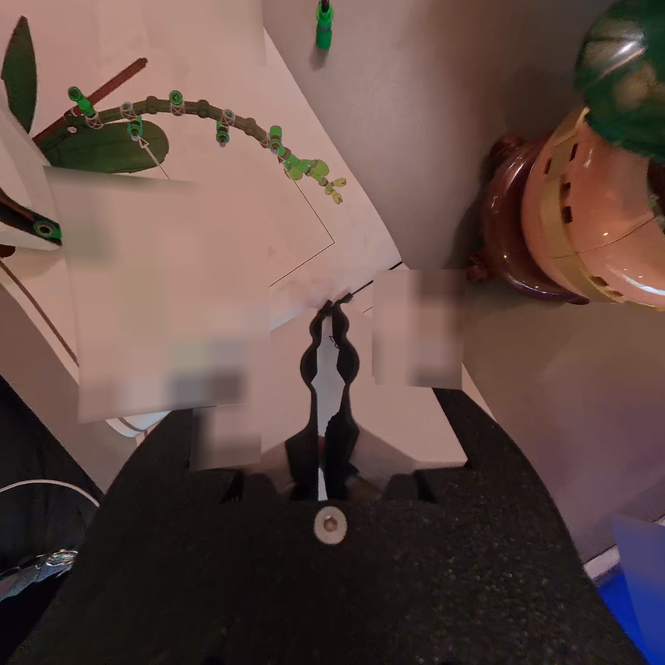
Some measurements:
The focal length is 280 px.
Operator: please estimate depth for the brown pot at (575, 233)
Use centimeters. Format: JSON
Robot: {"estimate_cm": 9.0}
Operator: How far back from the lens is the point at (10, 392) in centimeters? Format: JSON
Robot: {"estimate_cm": 24.0}
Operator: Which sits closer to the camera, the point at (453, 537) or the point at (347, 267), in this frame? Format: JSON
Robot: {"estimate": "point at (453, 537)"}
